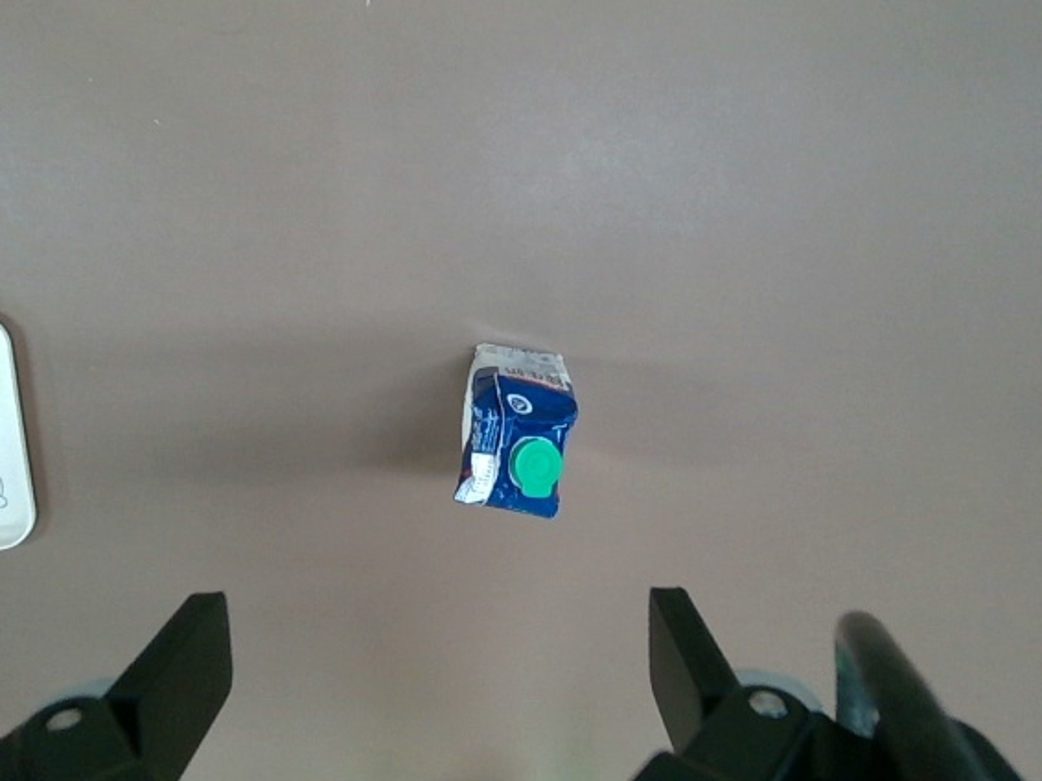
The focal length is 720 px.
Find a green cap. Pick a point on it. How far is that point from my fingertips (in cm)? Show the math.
Where the fingertips would meet: pixel (439, 601), depth ≈ 16.4 cm
Green cap: pixel (538, 463), depth ≈ 43.0 cm
Forward = object depth - fingertip depth = 43.0 - 16.4 = 26.6 cm
Right of the fingertips ≈ 4.2 cm
Down from the fingertips ≈ 1.3 cm
Straight-line distance = sqrt(forward^2 + right^2 + down^2) = sqrt(26.6^2 + 4.2^2 + 1.3^2) = 27.0 cm
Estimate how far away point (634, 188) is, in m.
0.604
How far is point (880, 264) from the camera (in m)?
0.612
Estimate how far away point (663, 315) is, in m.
0.620
